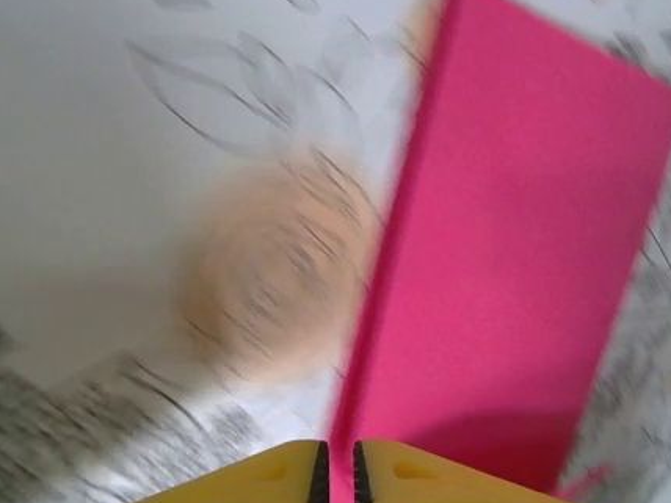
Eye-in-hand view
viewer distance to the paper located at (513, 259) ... 14.3 cm
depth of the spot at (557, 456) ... 18.2 cm
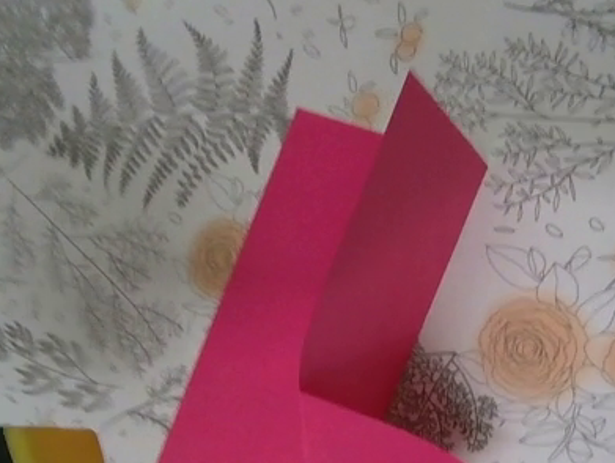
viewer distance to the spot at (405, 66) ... 28.1 cm
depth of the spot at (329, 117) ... 29.1 cm
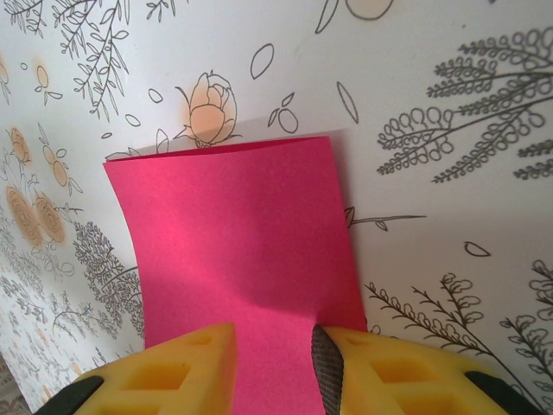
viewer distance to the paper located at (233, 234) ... 9.3 cm
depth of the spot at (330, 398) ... 8.3 cm
